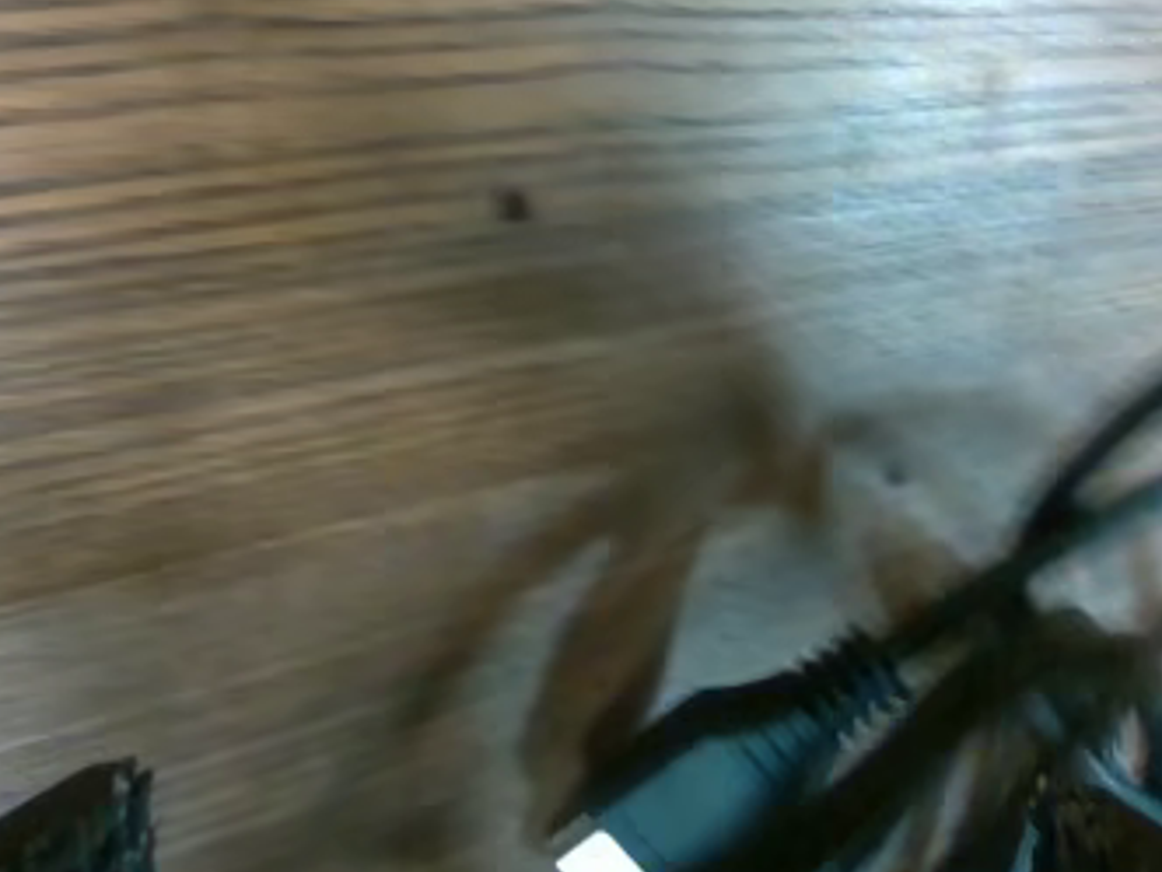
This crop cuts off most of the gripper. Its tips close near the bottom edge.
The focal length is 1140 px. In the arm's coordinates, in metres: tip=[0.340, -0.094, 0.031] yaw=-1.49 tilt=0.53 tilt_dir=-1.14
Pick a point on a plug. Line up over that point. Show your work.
Plug: pixel (743, 744)
Where the gripper would land: (415, 617)
Offset right in the picture: about 0.037 m
Offset up in the picture: about -0.018 m
Picture right, in the arm's axes = (cos(yaw), sin(yaw)) = (cos(-1.49), sin(-1.49)) = (0.081, -0.997)
Picture up, in the arm's axes = (-sin(yaw), cos(yaw)) = (0.997, 0.081)
Move = offset right * picture right + offset up * picture up = 0.037 * (0.081, -0.997) + (-0.018) * (0.997, 0.081) = (-0.015, -0.038) m
Target = tip + move = (0.340, -0.094) + (-0.015, -0.038) = (0.325, -0.132) m
Length of the move = sqrt((-0.015)^2 + (-0.038)^2) = 0.041 m
Lined up before moving (within 0.02 m)? 0.041 >= 0.02, so no
